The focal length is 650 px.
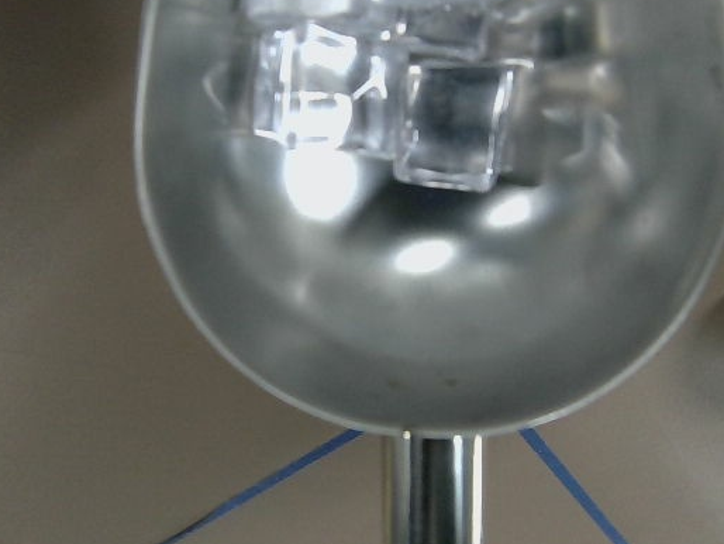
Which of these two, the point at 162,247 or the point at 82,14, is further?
the point at 82,14

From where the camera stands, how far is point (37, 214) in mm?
296

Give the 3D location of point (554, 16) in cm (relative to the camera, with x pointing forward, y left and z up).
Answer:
(12.5, -3.8, 5.0)

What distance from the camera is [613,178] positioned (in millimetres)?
121

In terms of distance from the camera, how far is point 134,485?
16.23 inches

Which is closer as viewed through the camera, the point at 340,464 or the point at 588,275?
the point at 588,275

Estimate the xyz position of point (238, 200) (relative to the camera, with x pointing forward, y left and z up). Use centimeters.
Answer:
(12.1, 2.3, 1.3)

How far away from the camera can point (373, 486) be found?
0.454m

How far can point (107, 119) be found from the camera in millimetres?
276

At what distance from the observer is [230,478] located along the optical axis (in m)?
0.423

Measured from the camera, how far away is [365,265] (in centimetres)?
12.2

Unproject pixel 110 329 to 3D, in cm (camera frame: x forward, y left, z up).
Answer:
(34.0, 13.0, -2.9)

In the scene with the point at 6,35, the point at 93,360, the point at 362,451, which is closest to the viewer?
the point at 6,35

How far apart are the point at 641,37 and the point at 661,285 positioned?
1.92 inches

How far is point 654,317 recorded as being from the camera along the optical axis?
110 mm

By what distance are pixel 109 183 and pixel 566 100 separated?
228 mm

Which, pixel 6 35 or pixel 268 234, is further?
pixel 6 35

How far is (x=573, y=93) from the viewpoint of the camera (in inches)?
4.90

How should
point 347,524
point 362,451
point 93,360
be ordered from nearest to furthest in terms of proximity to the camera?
point 93,360
point 362,451
point 347,524

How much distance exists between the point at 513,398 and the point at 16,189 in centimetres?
26.2

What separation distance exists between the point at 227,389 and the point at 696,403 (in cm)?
32.6

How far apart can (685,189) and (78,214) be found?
10.34 inches

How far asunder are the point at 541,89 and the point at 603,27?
1.8 centimetres
